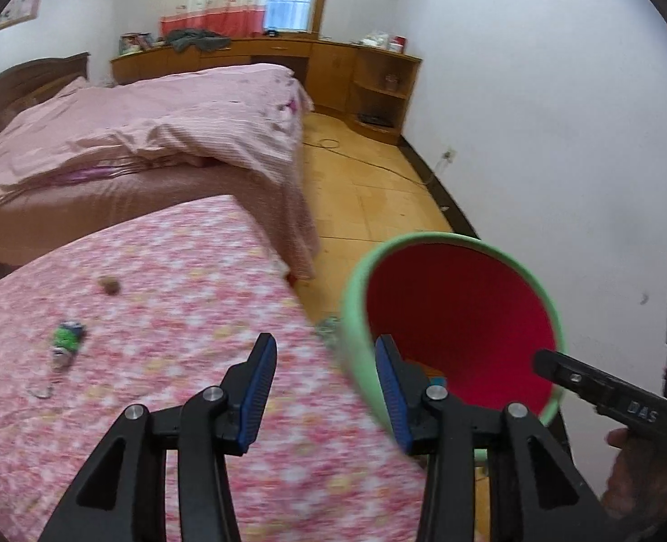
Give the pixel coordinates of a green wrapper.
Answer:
[67, 337]

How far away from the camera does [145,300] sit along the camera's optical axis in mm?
196

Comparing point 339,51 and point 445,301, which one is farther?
point 339,51

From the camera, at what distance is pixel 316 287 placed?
96.7cm

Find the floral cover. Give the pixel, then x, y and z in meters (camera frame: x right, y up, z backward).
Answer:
(188,287), at (-0.123, -0.014, -0.215)

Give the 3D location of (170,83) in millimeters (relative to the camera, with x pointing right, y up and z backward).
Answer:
(-973, 1130, -1171)

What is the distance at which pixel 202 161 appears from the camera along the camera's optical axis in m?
0.549

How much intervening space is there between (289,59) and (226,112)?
7.684ft

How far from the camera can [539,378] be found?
219 mm

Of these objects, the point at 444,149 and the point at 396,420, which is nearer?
the point at 396,420

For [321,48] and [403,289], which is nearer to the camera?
[403,289]

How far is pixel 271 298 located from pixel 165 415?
155mm

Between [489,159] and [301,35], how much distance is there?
251.3 cm

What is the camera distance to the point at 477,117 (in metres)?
1.108

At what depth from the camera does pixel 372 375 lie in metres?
0.170

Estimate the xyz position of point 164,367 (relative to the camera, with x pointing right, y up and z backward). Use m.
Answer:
(-0.120, -0.069, -0.163)

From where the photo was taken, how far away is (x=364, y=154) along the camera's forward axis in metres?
1.892

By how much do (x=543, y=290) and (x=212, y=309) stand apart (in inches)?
13.17

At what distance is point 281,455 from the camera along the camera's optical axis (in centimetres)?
14.0
